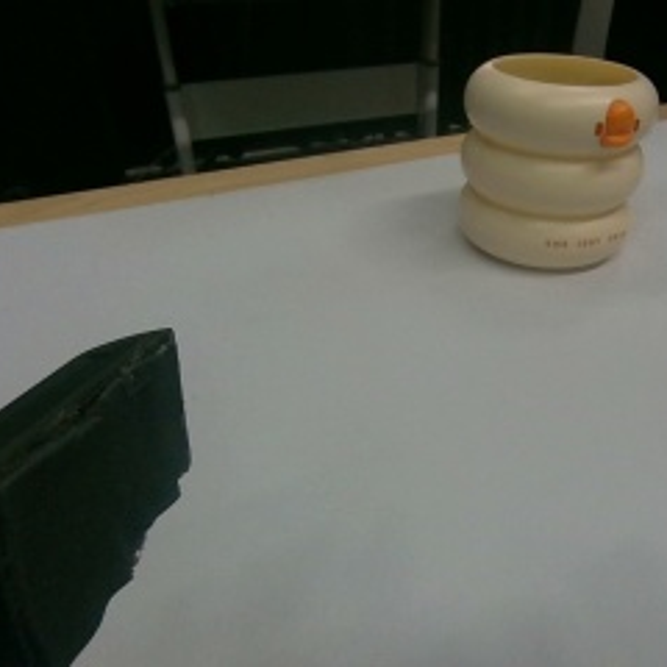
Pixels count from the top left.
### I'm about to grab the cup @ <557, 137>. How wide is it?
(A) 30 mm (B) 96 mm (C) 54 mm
B

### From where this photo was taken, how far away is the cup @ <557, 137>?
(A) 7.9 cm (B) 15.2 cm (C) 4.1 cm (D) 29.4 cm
D

